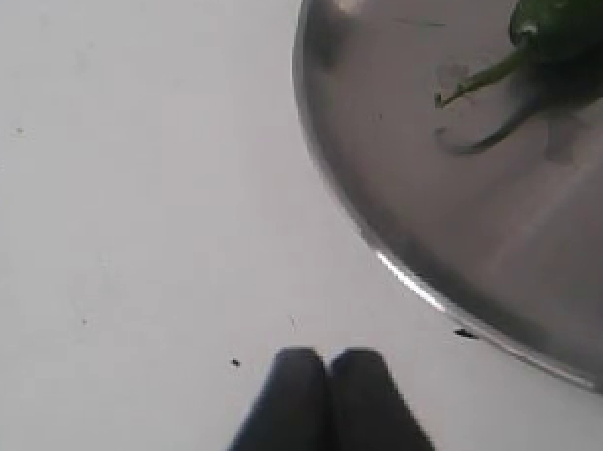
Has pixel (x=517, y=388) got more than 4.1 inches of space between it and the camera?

yes

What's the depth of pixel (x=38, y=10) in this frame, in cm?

35.5

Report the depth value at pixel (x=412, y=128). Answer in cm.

28.8

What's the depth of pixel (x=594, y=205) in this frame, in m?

0.262

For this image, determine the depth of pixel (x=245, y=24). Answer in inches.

13.1

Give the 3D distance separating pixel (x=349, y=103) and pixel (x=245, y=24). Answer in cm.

6.0

